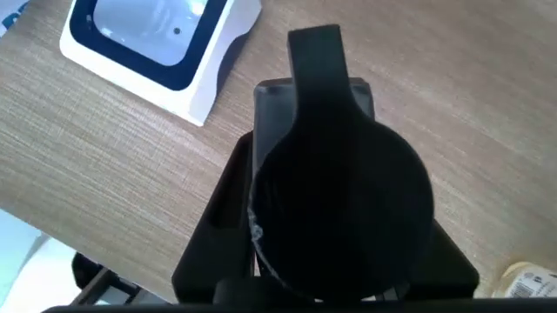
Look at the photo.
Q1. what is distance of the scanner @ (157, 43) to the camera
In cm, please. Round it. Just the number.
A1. 16

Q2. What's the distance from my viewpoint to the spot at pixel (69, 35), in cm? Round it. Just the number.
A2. 16

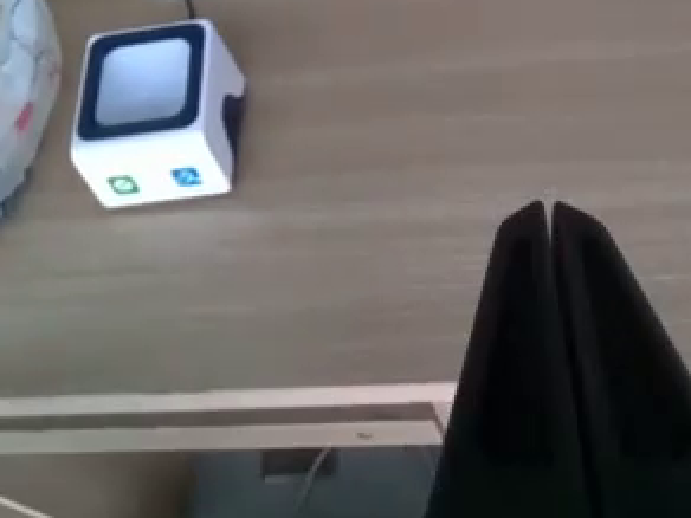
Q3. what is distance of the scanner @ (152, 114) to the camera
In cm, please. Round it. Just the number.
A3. 54

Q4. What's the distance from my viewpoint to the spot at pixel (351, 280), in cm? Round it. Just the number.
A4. 50

